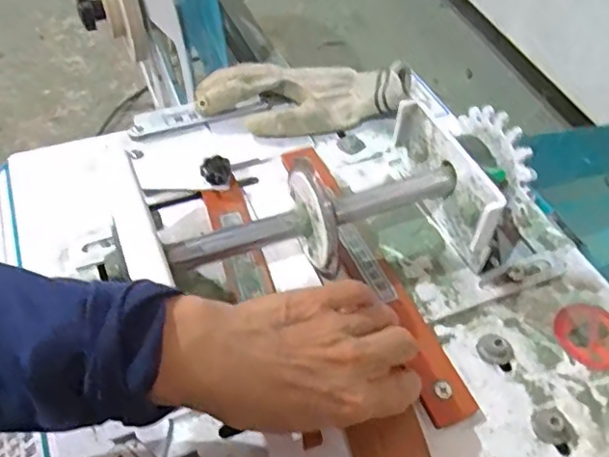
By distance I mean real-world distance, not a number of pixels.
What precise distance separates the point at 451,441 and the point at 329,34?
1.118 metres

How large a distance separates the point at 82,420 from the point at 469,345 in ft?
0.830

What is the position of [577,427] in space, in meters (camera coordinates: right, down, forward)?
(0.173, 0.126, 0.364)

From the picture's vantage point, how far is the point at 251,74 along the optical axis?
0.540 metres

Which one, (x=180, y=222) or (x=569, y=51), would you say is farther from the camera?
(x=569, y=51)

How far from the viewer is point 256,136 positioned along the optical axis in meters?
0.530

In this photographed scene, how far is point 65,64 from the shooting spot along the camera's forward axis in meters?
1.171

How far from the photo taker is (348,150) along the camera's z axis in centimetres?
52.1

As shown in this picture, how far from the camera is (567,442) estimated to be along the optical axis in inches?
14.09

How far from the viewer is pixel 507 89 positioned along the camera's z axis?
122.1 centimetres

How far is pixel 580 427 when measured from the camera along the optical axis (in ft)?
1.194

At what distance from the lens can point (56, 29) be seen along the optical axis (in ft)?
4.202

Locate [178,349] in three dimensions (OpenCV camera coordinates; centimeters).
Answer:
(-5.8, 5.5, 26.6)

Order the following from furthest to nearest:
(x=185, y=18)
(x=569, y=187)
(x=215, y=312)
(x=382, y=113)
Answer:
(x=185, y=18) → (x=569, y=187) → (x=382, y=113) → (x=215, y=312)

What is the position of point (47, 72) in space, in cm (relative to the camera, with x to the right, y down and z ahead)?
(-51.3, -31.1, 116.4)

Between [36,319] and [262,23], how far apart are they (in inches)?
47.89

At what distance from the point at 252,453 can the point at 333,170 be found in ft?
0.797

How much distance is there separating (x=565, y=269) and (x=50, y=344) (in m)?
0.366

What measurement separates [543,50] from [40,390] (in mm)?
1020

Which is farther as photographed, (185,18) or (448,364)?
(185,18)

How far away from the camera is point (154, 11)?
748 mm

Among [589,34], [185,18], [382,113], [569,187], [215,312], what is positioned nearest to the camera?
[215,312]

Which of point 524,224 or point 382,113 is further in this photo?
point 382,113
